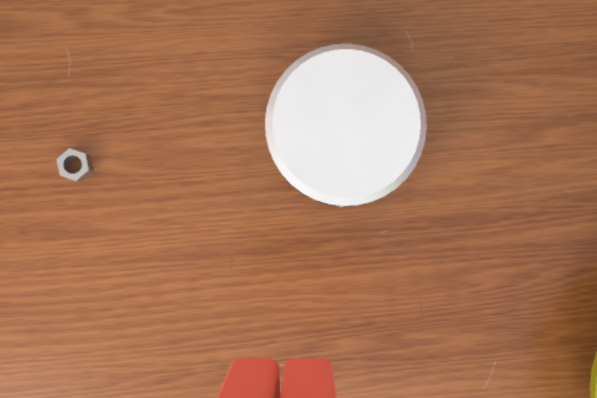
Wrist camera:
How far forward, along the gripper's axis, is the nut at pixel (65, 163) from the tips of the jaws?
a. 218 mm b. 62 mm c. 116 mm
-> a. 218 mm
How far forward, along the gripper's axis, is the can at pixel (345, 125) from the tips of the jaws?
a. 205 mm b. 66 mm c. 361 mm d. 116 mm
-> a. 205 mm
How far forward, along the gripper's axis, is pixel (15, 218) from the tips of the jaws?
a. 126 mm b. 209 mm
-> b. 209 mm
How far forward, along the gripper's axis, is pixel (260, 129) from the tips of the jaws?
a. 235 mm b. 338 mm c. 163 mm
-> a. 235 mm
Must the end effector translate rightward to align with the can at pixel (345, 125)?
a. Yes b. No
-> a. Yes
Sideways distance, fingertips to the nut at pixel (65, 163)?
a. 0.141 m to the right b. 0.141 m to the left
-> b. 0.141 m to the left
